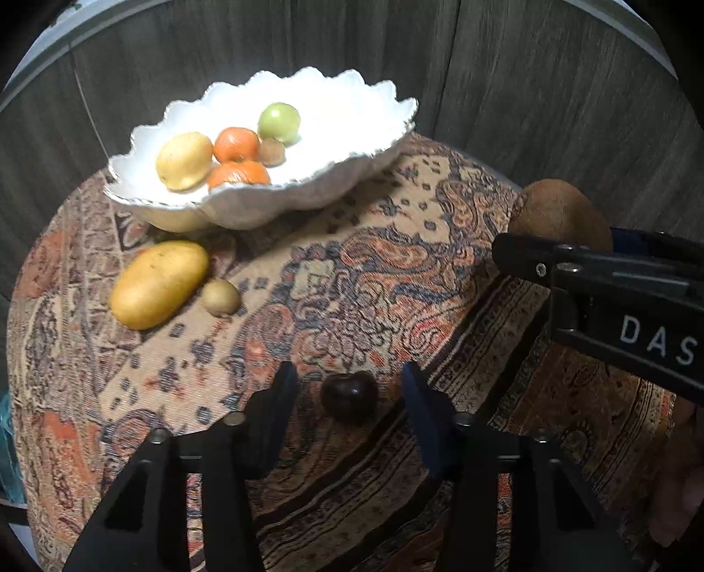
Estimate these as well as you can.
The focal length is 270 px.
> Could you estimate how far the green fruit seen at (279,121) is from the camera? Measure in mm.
Approx. 214 millimeters
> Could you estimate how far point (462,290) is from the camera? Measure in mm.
Approx. 168 millimeters
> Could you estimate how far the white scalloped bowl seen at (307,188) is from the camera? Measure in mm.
Approx. 140 millimeters
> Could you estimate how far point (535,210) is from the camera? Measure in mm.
Approx. 91 millimeters
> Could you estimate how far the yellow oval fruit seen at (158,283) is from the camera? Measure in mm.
Approx. 135 millimeters
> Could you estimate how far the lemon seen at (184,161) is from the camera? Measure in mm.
Approx. 178 millimeters
